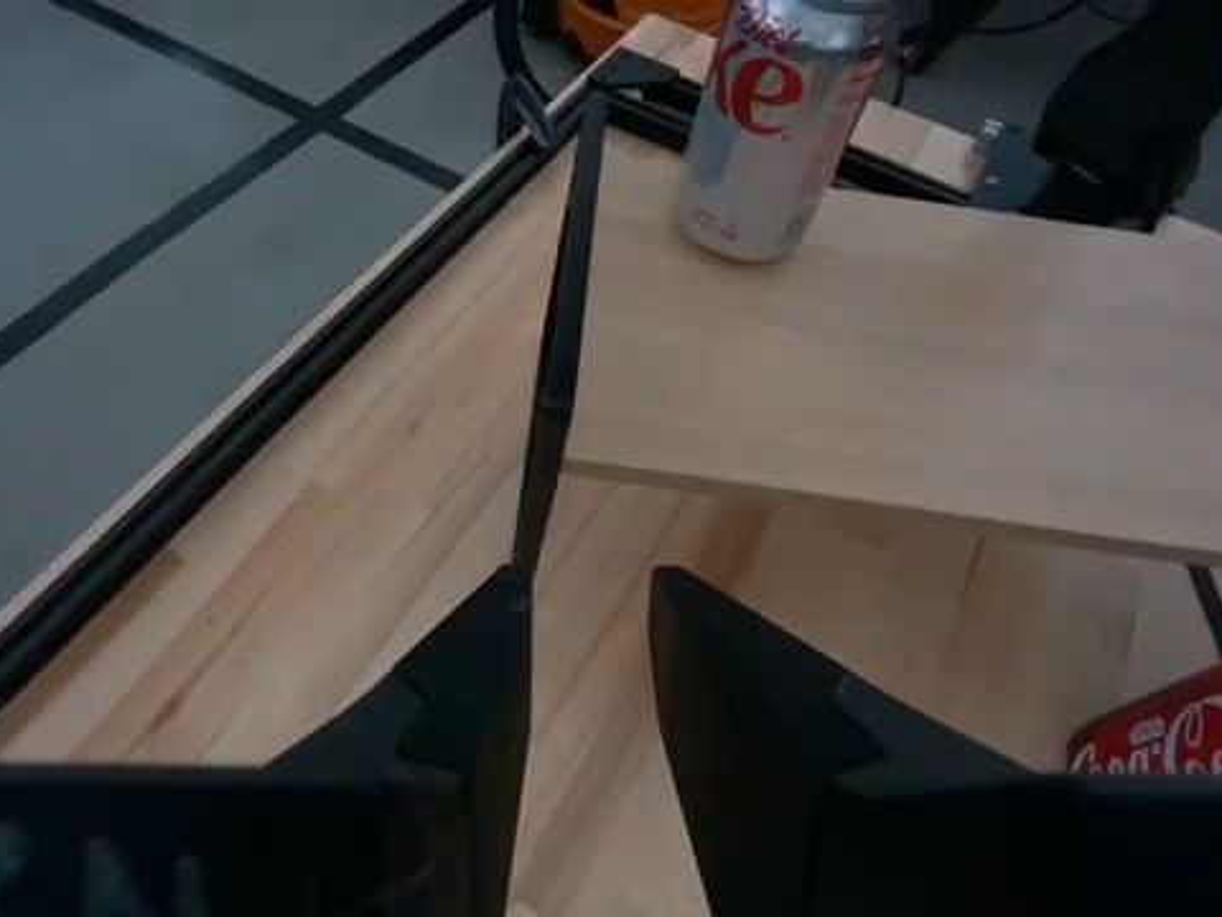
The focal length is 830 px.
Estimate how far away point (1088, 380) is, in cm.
36.6
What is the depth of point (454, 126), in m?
2.142
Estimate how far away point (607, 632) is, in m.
0.437
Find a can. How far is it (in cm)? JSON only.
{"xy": [798, 64], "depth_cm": 29.7}
